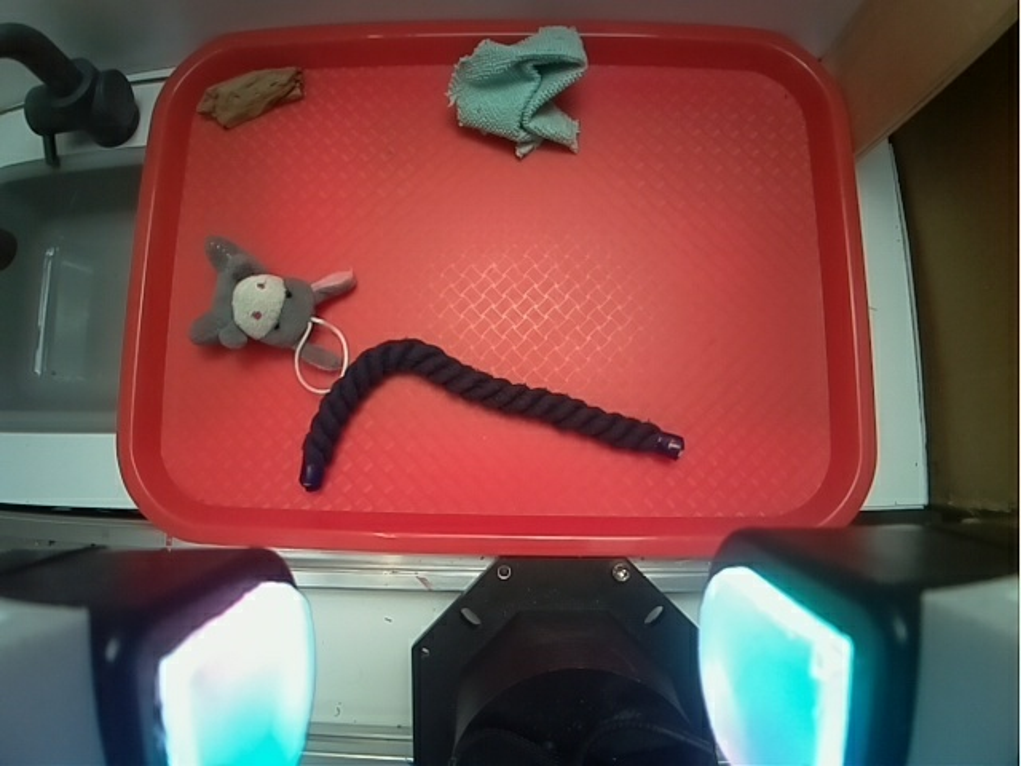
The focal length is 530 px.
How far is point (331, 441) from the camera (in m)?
0.29
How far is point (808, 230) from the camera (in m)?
0.30
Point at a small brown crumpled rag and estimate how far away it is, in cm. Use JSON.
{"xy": [251, 96], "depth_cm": 31.7}
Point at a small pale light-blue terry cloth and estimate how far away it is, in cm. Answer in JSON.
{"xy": [517, 86], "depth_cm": 29.5}
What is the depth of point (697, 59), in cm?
30.8
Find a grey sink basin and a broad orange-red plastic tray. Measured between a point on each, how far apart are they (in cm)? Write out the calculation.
Grey sink basin: pixel (64, 304), depth ≈ 33.1 cm
Broad orange-red plastic tray: pixel (669, 206), depth ≈ 30.5 cm
Gap in the image plane ≈ 39.2 cm
Depth gap = 33.1 - 30.5 = 2.6 cm
Straight-line distance = √(gap in the image plane² + depth gap²) = √(39.2² + 2.6²) = 39.3 cm
